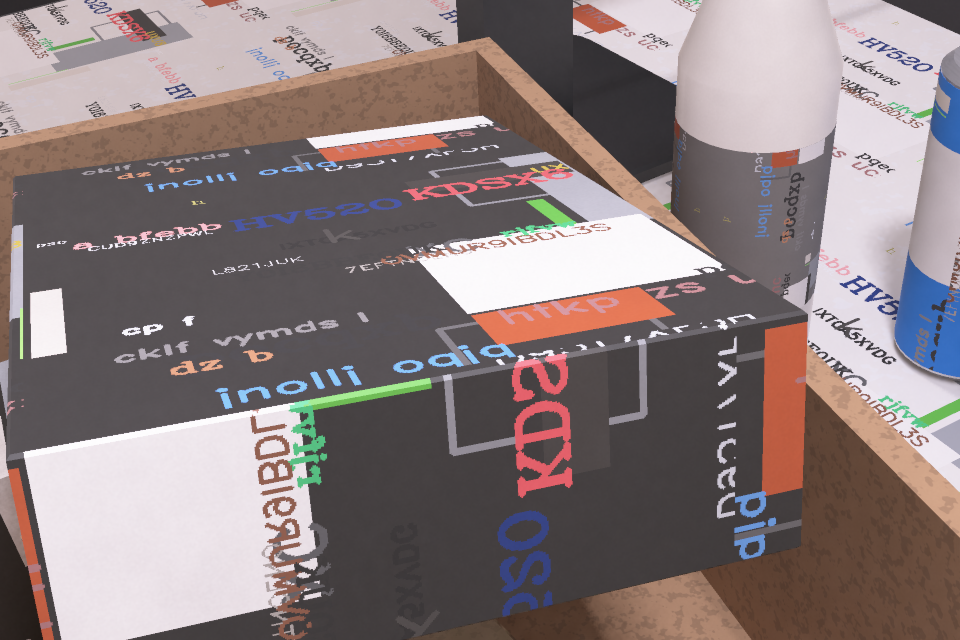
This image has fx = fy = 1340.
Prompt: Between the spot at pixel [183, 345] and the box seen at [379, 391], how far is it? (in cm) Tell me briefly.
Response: roughly 5.1 centimetres

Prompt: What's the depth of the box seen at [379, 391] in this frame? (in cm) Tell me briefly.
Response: Its depth is about 25.4 centimetres.

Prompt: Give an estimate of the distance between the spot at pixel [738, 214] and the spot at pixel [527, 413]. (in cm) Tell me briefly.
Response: Just about 25.7 centimetres.

